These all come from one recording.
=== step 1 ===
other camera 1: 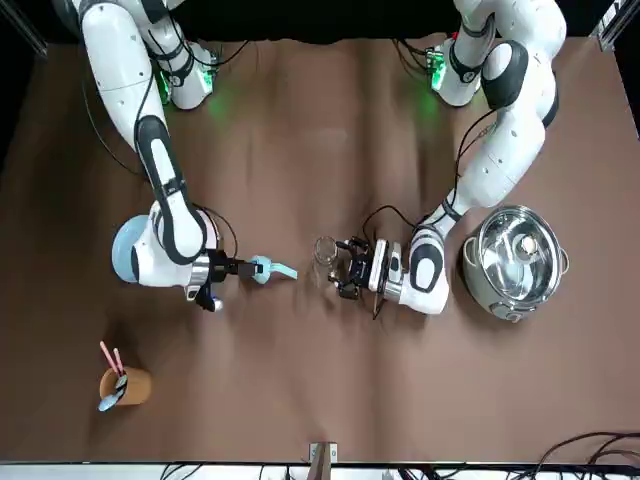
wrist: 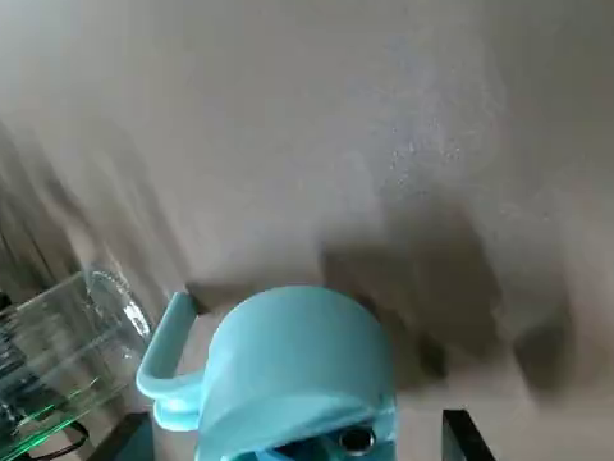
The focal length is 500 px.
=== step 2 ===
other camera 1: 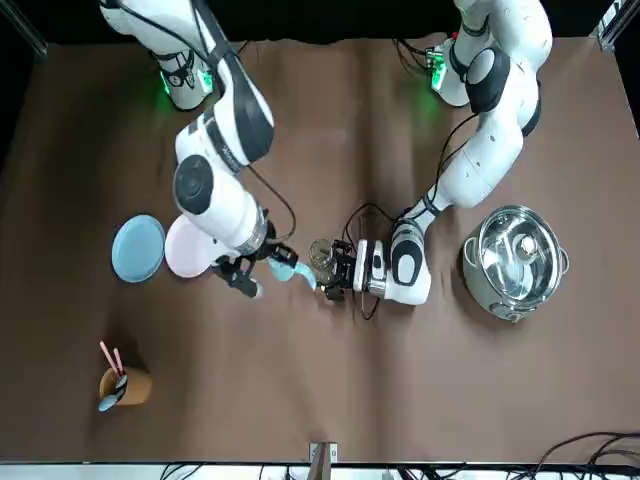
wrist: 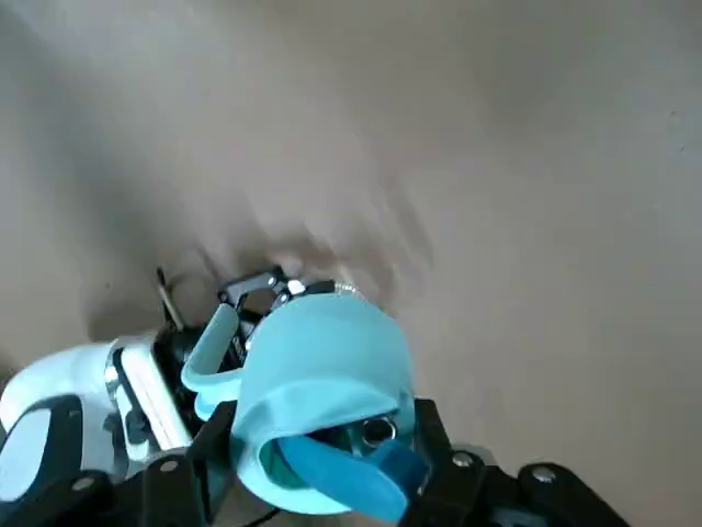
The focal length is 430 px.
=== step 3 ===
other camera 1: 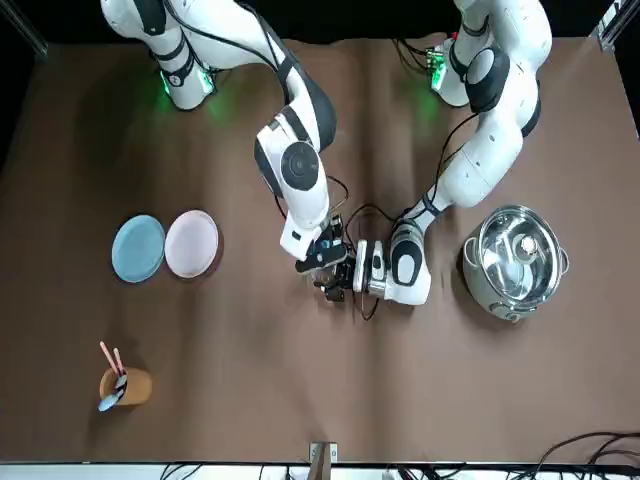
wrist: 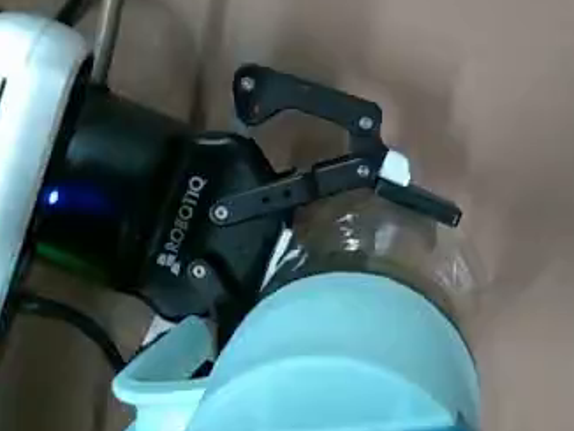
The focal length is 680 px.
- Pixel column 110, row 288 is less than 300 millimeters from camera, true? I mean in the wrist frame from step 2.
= No
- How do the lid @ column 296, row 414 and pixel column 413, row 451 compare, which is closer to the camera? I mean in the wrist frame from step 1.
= lid @ column 296, row 414
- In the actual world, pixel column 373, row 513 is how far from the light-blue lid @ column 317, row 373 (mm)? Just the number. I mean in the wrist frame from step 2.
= 40
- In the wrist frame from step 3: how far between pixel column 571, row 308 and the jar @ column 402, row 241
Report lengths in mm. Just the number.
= 111
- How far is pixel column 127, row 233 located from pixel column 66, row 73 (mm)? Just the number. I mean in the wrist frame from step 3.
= 87
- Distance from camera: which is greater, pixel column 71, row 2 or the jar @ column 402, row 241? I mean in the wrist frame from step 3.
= pixel column 71, row 2
